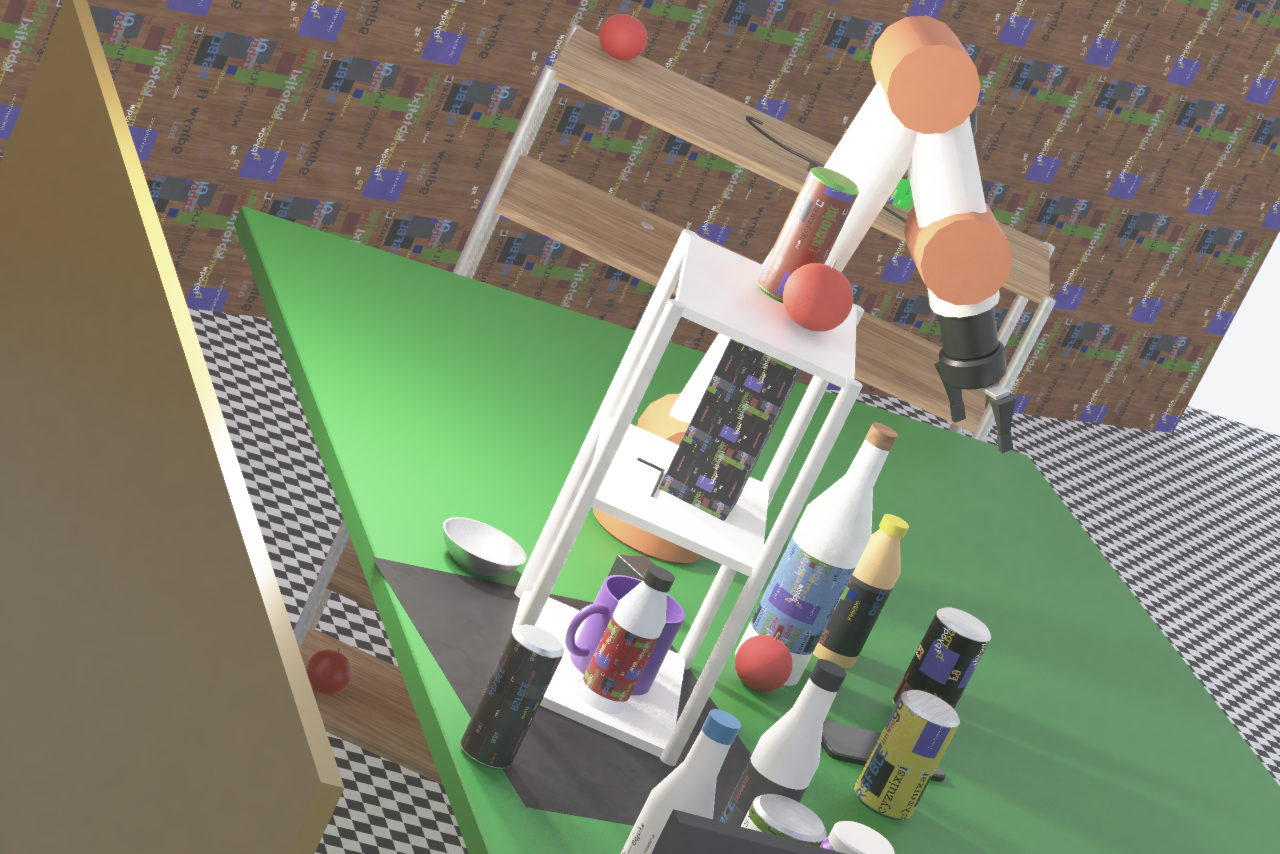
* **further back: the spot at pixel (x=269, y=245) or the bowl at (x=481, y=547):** the spot at pixel (x=269, y=245)
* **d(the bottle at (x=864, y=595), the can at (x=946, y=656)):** 12 cm
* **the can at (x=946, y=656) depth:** 381 cm
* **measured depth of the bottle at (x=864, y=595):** 387 cm
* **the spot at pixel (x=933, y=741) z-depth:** 355 cm
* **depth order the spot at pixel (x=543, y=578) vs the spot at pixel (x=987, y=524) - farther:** the spot at pixel (x=987, y=524)
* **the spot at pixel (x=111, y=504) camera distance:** 345 cm
